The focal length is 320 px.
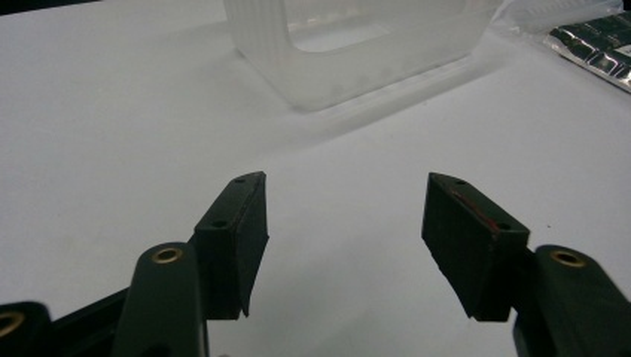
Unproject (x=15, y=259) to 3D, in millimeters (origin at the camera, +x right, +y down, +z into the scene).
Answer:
(-146, 40, 156)

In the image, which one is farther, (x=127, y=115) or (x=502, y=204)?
(x=127, y=115)

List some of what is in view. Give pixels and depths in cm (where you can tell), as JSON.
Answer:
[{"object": "container", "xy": [357, 42]}, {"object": "bag", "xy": [596, 52], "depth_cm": 30.9}]

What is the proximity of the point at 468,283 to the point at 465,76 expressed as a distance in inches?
10.54

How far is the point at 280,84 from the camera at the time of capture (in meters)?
0.24

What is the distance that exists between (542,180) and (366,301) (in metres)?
0.15

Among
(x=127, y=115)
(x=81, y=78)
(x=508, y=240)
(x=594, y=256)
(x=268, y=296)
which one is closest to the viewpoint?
(x=508, y=240)

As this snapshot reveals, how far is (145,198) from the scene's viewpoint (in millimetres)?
184

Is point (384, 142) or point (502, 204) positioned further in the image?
point (384, 142)

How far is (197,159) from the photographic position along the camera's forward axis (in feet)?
0.68

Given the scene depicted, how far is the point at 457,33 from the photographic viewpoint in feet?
0.91

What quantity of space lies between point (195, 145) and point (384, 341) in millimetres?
162

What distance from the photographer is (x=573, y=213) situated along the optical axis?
0.20 meters

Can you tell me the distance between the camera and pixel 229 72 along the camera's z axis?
27.4 cm

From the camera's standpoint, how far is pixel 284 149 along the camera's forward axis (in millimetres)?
217

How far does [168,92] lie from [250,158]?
0.10 meters

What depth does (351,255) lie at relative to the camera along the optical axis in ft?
0.56

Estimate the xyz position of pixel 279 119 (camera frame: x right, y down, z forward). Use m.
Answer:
(-0.026, -0.043, 0.237)
